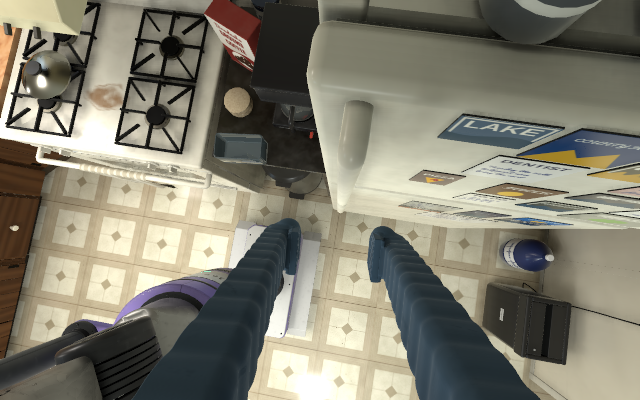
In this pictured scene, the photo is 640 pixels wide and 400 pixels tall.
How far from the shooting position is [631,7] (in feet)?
0.730

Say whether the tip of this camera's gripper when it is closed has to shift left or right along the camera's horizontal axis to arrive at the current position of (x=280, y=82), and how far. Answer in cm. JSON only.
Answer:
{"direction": "left", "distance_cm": 11.0}

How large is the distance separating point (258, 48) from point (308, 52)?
0.125m

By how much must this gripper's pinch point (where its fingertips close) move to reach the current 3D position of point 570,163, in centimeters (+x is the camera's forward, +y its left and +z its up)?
(0.8, -23.2, 8.2)

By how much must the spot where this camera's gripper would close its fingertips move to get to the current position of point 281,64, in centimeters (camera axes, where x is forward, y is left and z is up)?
(47.2, 10.8, 37.9)

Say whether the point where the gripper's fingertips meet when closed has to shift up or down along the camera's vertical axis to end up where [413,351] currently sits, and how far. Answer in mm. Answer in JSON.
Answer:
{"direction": "down", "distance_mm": 19}

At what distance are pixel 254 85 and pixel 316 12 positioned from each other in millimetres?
239

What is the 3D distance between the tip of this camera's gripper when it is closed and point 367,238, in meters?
1.640

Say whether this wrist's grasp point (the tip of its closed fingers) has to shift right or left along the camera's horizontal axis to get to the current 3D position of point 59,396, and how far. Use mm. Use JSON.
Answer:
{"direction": "left", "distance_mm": 333}

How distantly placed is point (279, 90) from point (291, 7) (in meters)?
0.215

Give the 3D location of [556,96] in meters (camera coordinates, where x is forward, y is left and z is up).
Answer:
(0.220, -0.166, 0.073)

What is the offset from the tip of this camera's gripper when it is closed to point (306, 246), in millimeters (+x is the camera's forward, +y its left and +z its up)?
(1494, 91, -220)

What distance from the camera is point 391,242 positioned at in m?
0.270

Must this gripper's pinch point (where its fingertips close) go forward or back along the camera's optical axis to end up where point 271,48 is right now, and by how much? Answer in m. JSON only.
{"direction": "forward", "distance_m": 0.477}

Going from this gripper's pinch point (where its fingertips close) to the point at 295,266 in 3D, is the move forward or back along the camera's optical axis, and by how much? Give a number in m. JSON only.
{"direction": "back", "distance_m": 0.031}

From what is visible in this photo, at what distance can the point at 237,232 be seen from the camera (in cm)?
182.2

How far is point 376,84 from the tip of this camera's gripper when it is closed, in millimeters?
151

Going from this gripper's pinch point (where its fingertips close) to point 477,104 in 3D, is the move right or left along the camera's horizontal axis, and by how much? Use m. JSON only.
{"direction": "right", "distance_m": 0.101}

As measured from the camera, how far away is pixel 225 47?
3.352 ft

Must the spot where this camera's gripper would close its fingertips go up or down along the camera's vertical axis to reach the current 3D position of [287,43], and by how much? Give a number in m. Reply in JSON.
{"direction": "up", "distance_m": 0.433}
